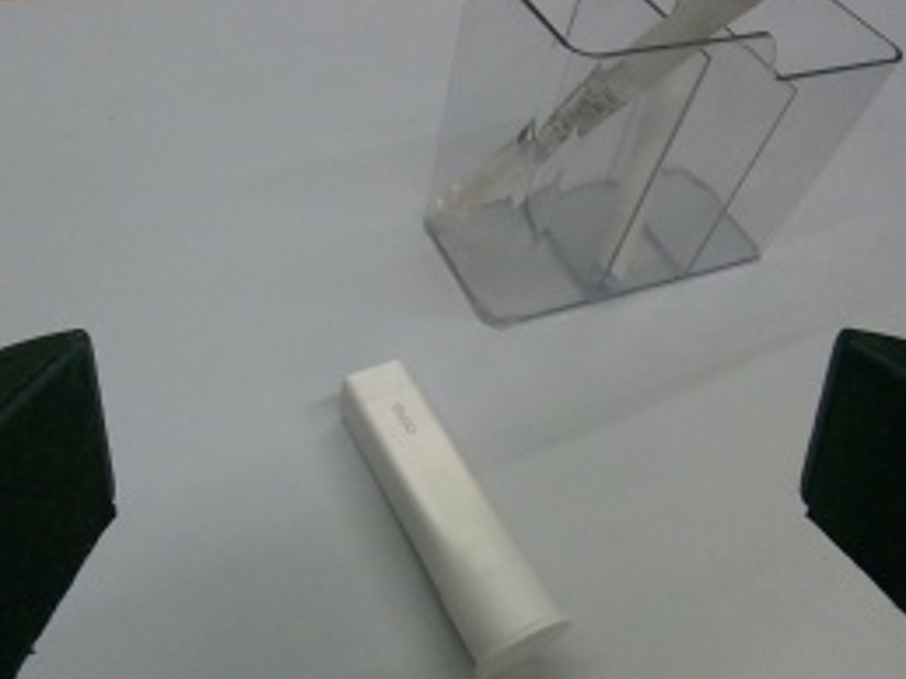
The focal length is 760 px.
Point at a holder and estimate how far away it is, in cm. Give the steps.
Location: (655, 194)
Endpoints: (439, 150), (830, 150)
Span in the image = 830 - 439 = 391 px
Real span: about 13.3 cm
Distance from the camera = focal length * real span / span in the image = 760 * 13.3 / 391 = 25.9 cm
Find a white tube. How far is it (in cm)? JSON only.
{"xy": [508, 617], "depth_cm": 18.0}
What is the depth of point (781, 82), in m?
0.22
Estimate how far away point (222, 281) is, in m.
0.26
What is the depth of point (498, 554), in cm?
19.0
